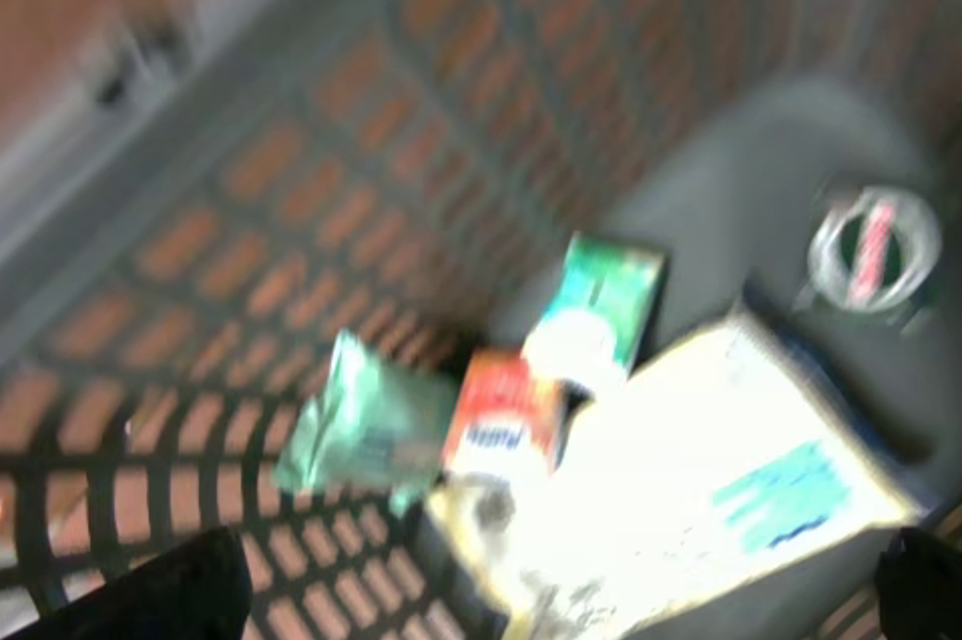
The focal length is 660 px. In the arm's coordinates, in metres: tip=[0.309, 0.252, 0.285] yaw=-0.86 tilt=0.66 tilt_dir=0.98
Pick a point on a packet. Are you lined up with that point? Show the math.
Packet: at (585, 336)
Spot straight below the gripper: (651, 488)
Gap right in the picture ≈ -0.034 m
Gap up in the picture ≈ 0.078 m
Picture right, in the arm's axes = (cos(yaw), sin(yaw)) = (cos(-0.86), sin(-0.86)) = (0.652, -0.758)
Picture up, in the arm's axes = (-sin(yaw), cos(yaw)) = (0.758, 0.652)
Move = gap right · picture right + gap up · picture up = -0.034 · (0.652, -0.758) + 0.078 · (0.758, 0.652) = (0.037, 0.077) m
Target = tip + move = (0.309, 0.252) + (0.037, 0.077) = (0.346, 0.329) m
Length of the move = √(0.037² + 0.077²) = 0.085 m
Lined up (within 0.02 m)? 0.085 ≥ 0.02, so no
